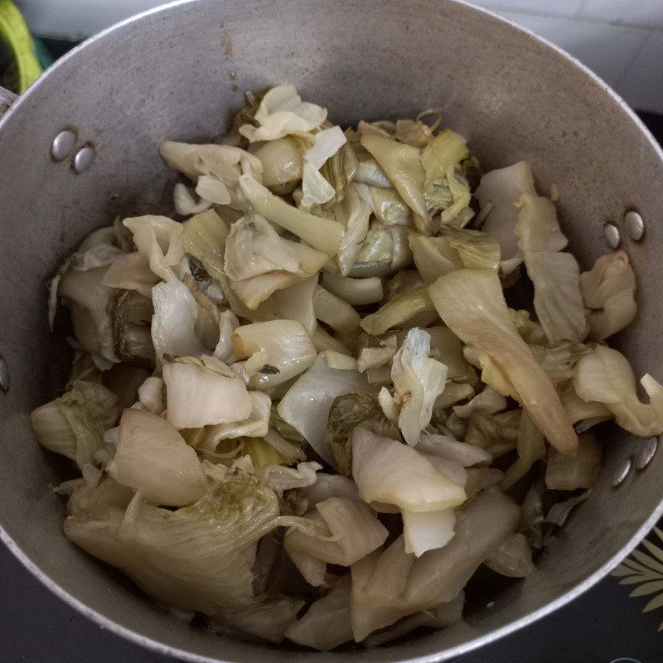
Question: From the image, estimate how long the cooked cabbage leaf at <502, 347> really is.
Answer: About 87mm

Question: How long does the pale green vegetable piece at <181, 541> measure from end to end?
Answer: About 83mm

